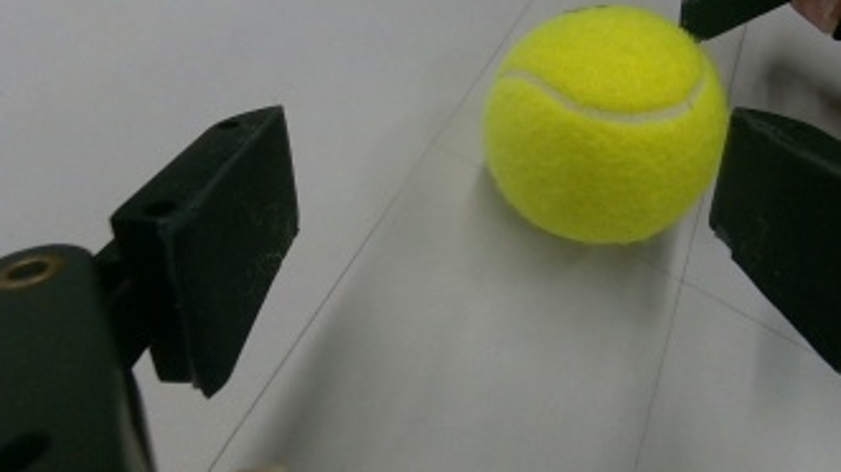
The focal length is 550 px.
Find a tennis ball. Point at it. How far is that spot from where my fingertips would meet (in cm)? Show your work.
Where the fingertips would meet: pixel (494, 164), depth: about 10.8 cm
Tennis ball: pixel (605, 105), depth: about 12.8 cm
Forward = object depth - fingertip depth = 12.8 - 10.8 = 2.0 cm
Right of the fingertips: about 2.7 cm
Down from the fingertips: about -1.5 cm
Straight-line distance = sqrt(forward^2 + right^2 + down^2) = sqrt(2.0^2 + 2.7^2 + (-1.5)^2) = 3.7 cm
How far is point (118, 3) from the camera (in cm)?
18.0
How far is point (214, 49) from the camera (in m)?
0.180
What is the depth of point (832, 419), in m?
0.165
